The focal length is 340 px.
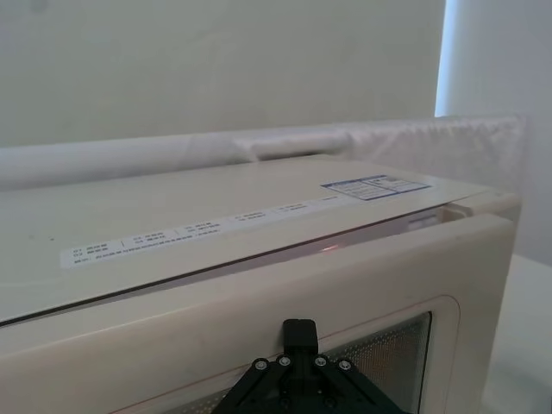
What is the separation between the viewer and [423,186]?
0.33 meters

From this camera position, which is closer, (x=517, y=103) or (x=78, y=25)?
(x=78, y=25)

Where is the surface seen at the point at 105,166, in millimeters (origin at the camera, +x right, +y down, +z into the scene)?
(-201, -48, 395)

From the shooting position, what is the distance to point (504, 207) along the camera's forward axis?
0.30 metres

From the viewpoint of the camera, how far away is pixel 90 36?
0.44m

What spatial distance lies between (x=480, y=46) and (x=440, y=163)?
1.091 ft

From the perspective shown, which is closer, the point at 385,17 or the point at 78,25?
the point at 78,25

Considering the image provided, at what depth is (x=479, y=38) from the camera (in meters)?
0.78

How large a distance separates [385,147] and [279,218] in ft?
1.37

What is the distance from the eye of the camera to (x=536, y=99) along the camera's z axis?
28.85 inches

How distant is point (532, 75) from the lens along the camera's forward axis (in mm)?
730

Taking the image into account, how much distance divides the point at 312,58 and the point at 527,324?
55.4cm

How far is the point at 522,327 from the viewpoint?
1.645 ft

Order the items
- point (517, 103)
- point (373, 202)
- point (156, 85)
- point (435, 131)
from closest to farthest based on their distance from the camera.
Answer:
point (373, 202) → point (156, 85) → point (435, 131) → point (517, 103)

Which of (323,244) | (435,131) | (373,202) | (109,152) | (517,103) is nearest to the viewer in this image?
(323,244)

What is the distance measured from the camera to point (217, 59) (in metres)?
0.53

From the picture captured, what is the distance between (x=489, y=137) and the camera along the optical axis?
2.421 ft

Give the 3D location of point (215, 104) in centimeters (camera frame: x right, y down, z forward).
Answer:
(-10.2, -16.3, 54.4)

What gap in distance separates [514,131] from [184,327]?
868 millimetres

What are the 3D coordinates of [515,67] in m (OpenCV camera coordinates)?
(0.522, -0.309, 0.748)

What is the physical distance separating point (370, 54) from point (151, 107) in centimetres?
44.7

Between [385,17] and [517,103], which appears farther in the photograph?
[517,103]

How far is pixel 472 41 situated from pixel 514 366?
710 millimetres
